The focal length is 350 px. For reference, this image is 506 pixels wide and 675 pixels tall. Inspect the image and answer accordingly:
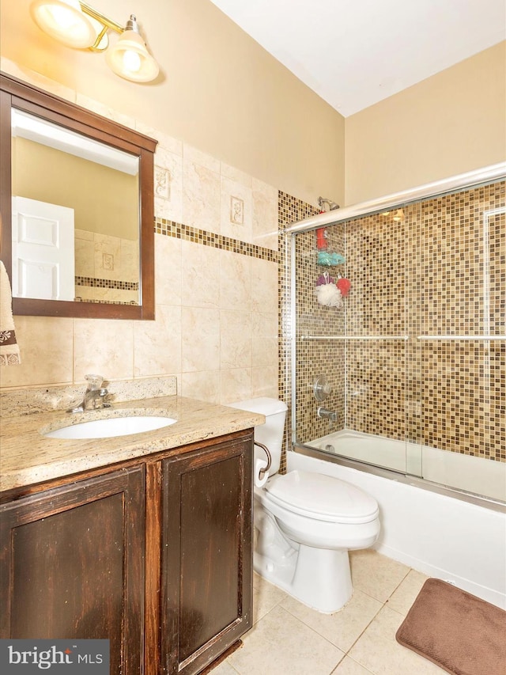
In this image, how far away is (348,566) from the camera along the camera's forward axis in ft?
5.16

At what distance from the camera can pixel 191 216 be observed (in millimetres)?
1694

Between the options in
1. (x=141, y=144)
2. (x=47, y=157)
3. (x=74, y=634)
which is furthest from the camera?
(x=141, y=144)

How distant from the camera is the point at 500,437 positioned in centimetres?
202

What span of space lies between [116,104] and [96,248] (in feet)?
2.02

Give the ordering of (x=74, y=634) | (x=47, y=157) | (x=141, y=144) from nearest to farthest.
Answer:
(x=74, y=634), (x=47, y=157), (x=141, y=144)

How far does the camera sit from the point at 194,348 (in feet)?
5.58

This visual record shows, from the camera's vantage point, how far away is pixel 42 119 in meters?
1.24

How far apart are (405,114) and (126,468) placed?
281 cm

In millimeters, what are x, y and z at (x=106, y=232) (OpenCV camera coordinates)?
(-588, -421, 1403)

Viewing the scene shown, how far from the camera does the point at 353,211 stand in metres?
2.00

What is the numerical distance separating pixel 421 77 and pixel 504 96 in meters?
0.56

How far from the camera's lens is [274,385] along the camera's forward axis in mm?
2160

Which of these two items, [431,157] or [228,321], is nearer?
[228,321]

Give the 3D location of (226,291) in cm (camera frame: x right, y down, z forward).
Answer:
(-14, -24, 185)

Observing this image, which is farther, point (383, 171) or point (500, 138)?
point (383, 171)

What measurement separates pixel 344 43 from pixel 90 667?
9.70 feet

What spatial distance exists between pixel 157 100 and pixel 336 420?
2114mm

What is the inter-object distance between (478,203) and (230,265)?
4.60 ft

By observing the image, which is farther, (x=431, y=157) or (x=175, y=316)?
(x=431, y=157)

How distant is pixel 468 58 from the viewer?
7.09 ft

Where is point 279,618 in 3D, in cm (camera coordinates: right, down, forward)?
(11, 115, 144)

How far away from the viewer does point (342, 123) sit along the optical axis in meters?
2.76
